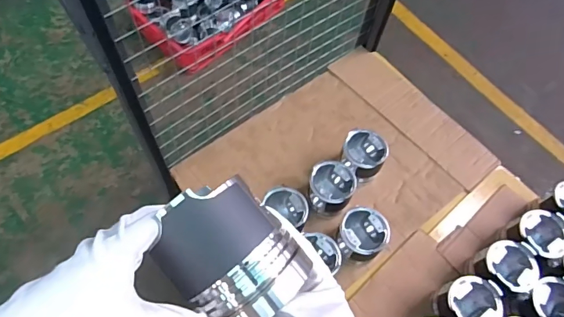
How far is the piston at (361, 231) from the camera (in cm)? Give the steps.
Edges: (363, 206), (363, 261)
Actual size ≈ 11.5 cm
Size in pixels = 261 - 206 = 55 px
Focal length ≈ 420 px
Depth = focal length * actual size / size in pixels = 420 * 11.5 / 55 = 87.8 cm
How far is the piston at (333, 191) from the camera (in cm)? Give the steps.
Edges: (332, 160), (332, 216)
Actual size ≈ 12.5 cm
Size in pixels = 216 - 160 = 56 px
Depth = focal length * actual size / size in pixels = 420 * 12.5 / 56 = 93.8 cm
